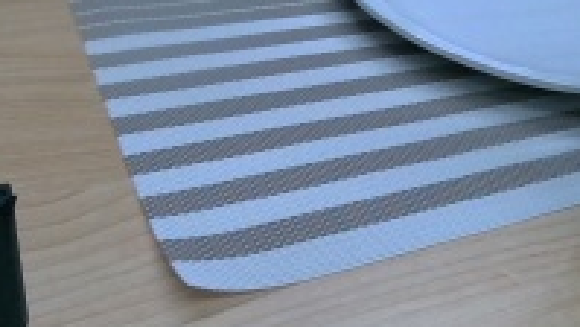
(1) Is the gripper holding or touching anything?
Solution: Nothing that can be seen
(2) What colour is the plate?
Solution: The plate is white.
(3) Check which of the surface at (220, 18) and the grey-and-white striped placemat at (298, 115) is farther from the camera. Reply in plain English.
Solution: Comparing how far the surface at (220, 18) and the grey-and-white striped placemat at (298, 115) are from the camera, the farther is the surface at (220, 18).
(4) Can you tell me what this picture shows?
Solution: A striped grey-and-white placemat lies on a light wooden surface with part of a white plate resting on it, and a dark object pokes in at the left edge.
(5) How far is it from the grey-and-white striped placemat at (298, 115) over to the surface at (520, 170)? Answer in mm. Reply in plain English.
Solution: The distance from the grey-and-white striped placemat at (298, 115) to the surface at (520, 170) is 88 mm.
